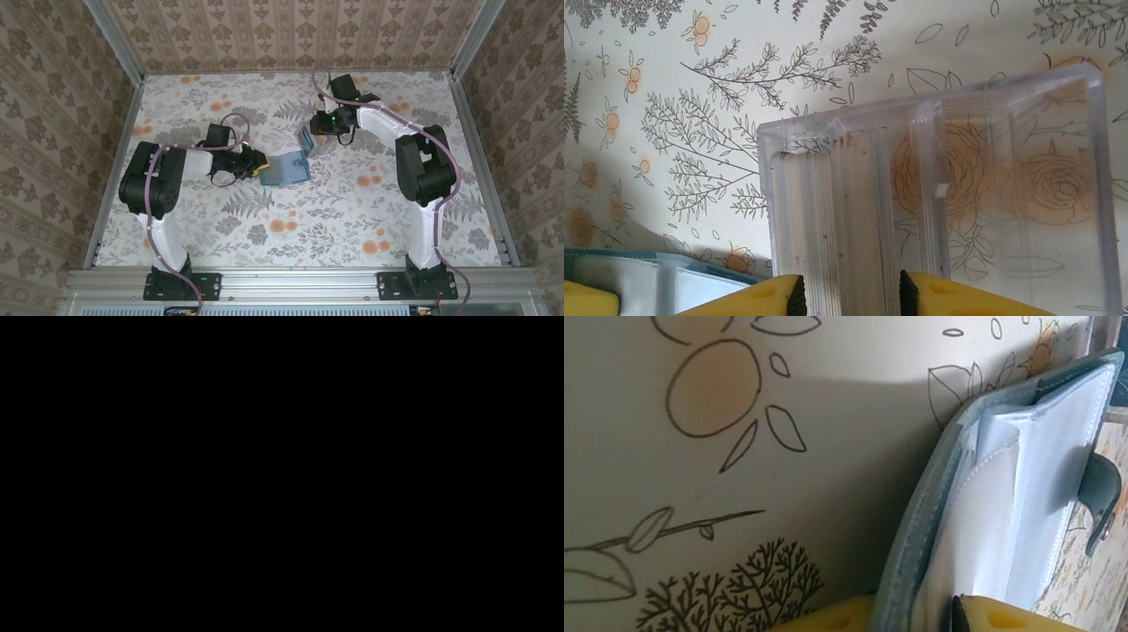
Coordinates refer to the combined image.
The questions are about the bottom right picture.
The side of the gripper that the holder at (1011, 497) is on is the right.
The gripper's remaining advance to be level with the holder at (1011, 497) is 4.1 cm.
